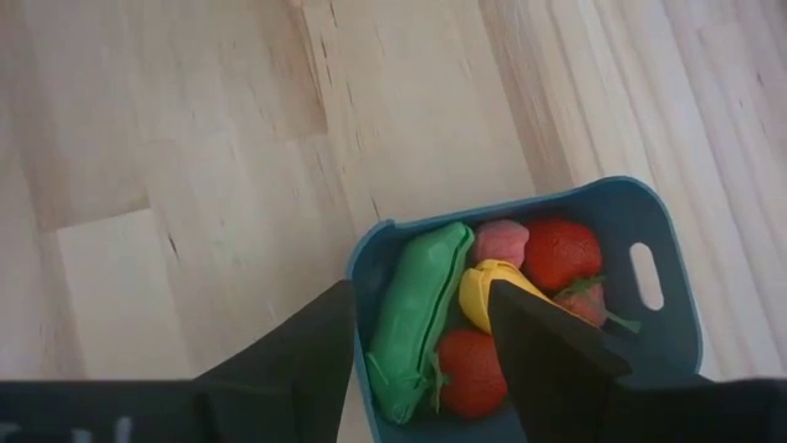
If the camera panned left, would the blue tub at (612, 204)'s distance from the centre of the view grow?
=> yes
Would cropping away the left half of the photo leave the part of the blue tub at (612, 204) in it?
=> yes
